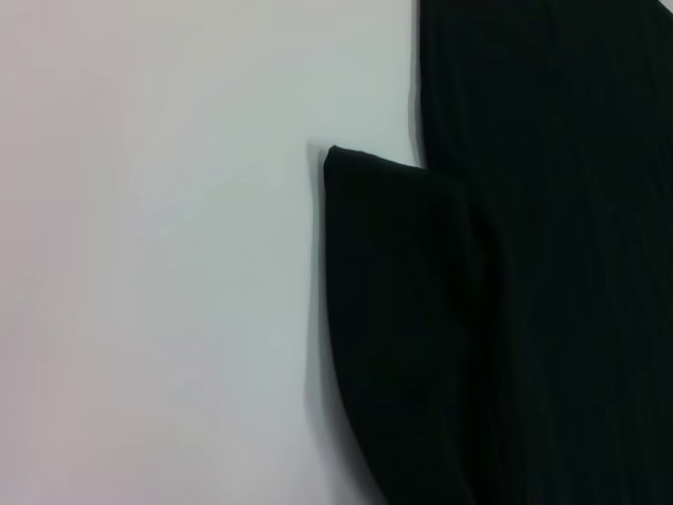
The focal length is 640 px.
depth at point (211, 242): 195 millimetres
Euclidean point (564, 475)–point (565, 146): 201 millimetres
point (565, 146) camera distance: 379 millimetres
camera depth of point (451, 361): 236 millimetres
